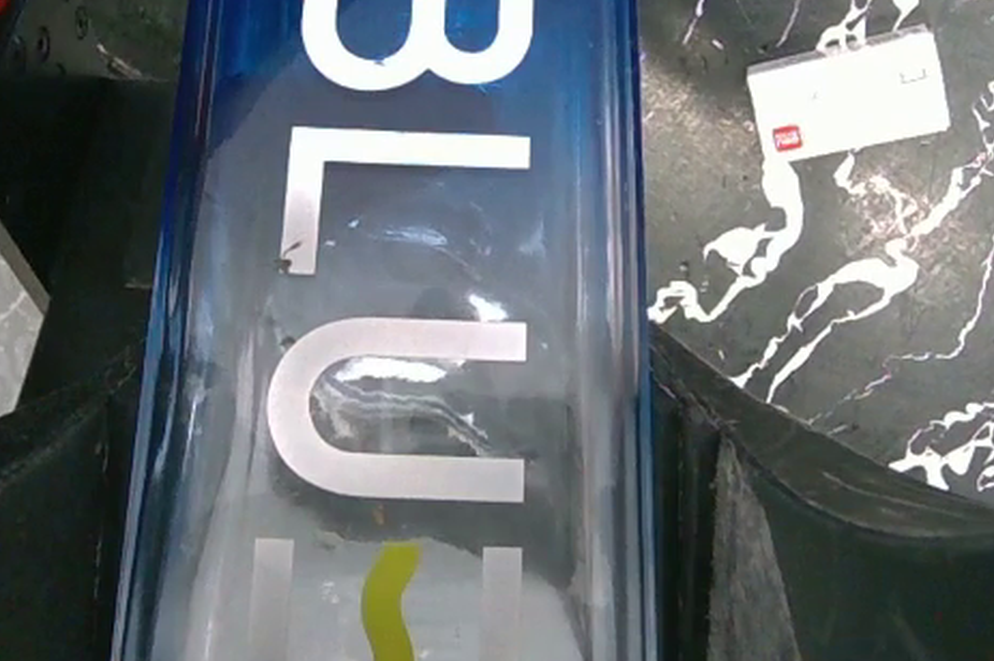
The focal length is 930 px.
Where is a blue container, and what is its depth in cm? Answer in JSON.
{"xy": [389, 571], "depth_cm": 9.9}
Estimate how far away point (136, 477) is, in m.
0.100
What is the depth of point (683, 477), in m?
0.099
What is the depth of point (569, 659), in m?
0.097
